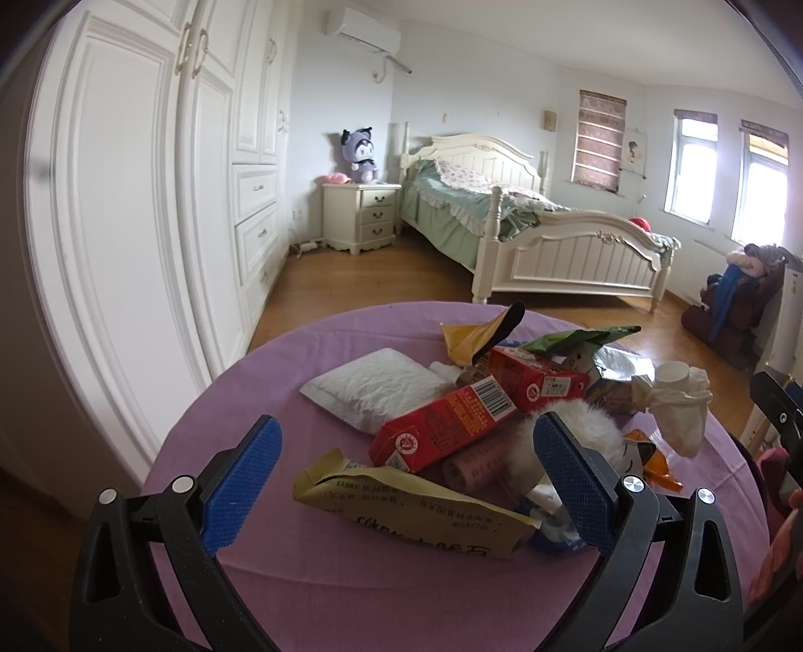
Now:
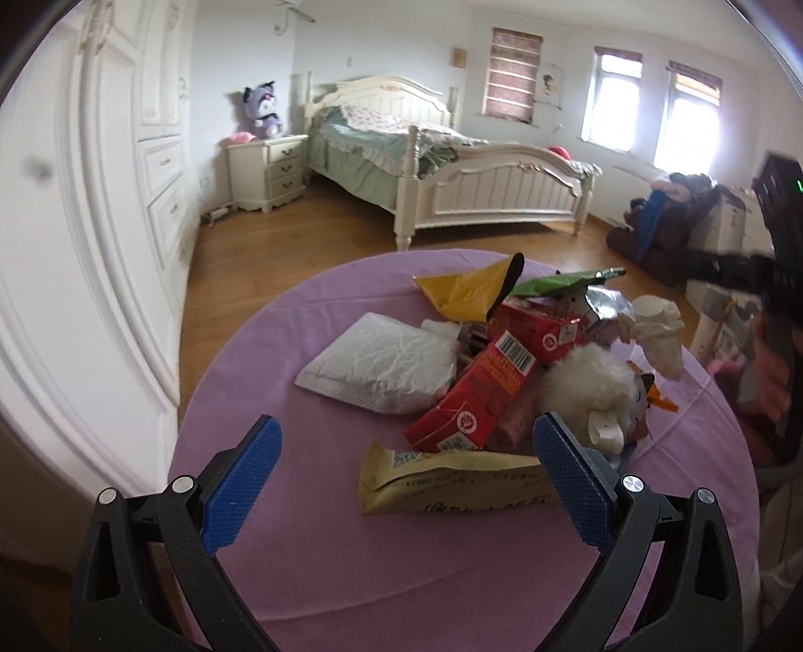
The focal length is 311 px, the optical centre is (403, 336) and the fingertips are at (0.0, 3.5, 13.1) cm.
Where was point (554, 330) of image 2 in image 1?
[538, 381]
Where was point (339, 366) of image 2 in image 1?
[336, 383]
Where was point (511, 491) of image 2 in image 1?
[442, 528]
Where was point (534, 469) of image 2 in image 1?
[462, 507]
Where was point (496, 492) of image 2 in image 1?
[426, 525]
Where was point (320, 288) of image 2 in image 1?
[352, 321]
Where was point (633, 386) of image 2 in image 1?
[616, 450]
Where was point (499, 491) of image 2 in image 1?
[429, 524]
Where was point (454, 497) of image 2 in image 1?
[385, 516]
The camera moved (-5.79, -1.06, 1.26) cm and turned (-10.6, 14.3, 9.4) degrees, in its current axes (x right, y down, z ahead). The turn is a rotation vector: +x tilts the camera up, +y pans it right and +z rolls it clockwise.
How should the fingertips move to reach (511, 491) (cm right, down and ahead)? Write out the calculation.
Match in image 1: (442, 528)
Lens distortion: noticeable, but triangulation still works here
Without the rotation = (442, 528) rotated by (10.6, -14.3, -9.4) degrees = (388, 453)
Disparity in x = 388 - 511 = -123 px
Pixels from centre = 388 - 403 = -15 px
Depth = (focal length × move right - pixels from centre × move ahead) / disparity = (311 × (-5.79) - (-15) × 1.26) / (-123) = (-1800.69 - (-18.9)) / (-123) = -1781.79 / (-123) = 14.5 cm
Right of the camera ≈ 5.8 cm
Down from the camera ≈ 8.3 cm
Offset = (right, down, depth) - fingertips = (5.8, 8.3, 14.5) - (0.0, 3.5, 13.1) = (5.8, 4.8, 1.4) cm
Between the fingers? no
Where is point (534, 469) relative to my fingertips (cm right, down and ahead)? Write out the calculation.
Match in image 1: (462, 507)
Lens distortion: noticeable, but triangulation still works here
Without the rotation = (462, 507) rotated by (10.6, -14.3, -9.4) degrees = (402, 431)
Disparity in x = 402 - 534 = -132 px
Pixels from centre = 402 - 403 = -1 px
Depth = (focal length × move right - pixels from centre × move ahead) / disparity = (311 × (-5.79) - (-1) × 1.26) / (-132) = (-1800.69 - (-1.26)) / (-132) = -1799.43 / (-132) = 13.6 cm
Right of the camera ≈ 6.5 cm
Down from the camera ≈ 6.7 cm
Offset = (right, down, depth) - fingertips = (6.5, 6.7, 13.6) - (0.0, 3.5, 13.1) = (6.5, 3.2, 0.5) cm
Between the fingers? no
